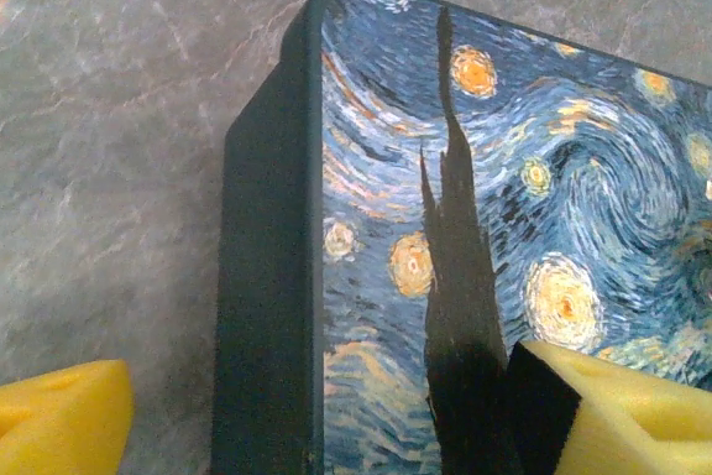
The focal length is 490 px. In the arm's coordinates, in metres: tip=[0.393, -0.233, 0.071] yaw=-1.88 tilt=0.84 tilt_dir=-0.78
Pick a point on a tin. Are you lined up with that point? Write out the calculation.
Tin: at (514, 204)
Spot straight below the gripper: (316, 371)
Offset right in the image ≈ 0.039 m
Offset up in the image ≈ 0.032 m
Image right, in the arm's axes = (cos(yaw), sin(yaw)) = (cos(-1.88), sin(-1.88)) = (-0.304, -0.953)
Image up, in the arm's axes = (-sin(yaw), cos(yaw)) = (0.953, -0.304)
Move = offset right · image right + offset up · image up = 0.039 · (-0.304, -0.953) + 0.032 · (0.953, -0.304) = (0.019, -0.047) m
New position = tip + move = (0.393, -0.233) + (0.019, -0.047) = (0.412, -0.280) m
Distance to move = √(0.019² + (-0.047)²) = 0.051 m
Lined up (within 0.02 m)? 0.051 ≥ 0.02, so no
